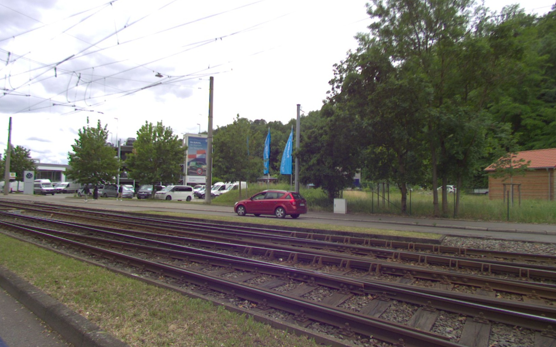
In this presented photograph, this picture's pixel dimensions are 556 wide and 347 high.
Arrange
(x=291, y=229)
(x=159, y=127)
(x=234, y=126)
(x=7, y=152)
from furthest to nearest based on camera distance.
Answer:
(x=7, y=152)
(x=159, y=127)
(x=234, y=126)
(x=291, y=229)

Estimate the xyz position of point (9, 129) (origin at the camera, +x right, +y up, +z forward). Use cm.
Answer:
(-3912, 618, 4793)

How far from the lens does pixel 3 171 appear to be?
5325 cm

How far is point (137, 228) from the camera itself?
40.4 ft

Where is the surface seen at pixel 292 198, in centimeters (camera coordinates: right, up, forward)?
(72, -124, 1779)

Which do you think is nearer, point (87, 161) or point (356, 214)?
point (356, 214)

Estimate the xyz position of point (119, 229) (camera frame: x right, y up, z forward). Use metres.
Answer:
(-5.73, -1.98, 12.10)

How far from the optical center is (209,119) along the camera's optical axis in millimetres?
30229

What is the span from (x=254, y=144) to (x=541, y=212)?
63.9 feet

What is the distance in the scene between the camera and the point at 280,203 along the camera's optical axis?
18180mm

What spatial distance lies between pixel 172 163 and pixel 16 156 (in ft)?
126

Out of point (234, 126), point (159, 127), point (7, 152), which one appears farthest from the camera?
point (7, 152)

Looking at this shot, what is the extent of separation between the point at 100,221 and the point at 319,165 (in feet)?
47.0

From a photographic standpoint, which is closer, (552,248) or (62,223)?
(552,248)

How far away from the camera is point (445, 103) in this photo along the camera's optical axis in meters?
20.2

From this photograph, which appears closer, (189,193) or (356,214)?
(356,214)

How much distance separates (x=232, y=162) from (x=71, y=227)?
58.3 feet

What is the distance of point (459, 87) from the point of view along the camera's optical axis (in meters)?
17.4

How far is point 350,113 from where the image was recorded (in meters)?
18.6

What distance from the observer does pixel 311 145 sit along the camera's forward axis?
968 inches

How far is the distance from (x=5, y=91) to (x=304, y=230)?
1554cm

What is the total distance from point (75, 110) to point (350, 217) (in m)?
16.8

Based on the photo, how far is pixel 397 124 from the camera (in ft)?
59.7
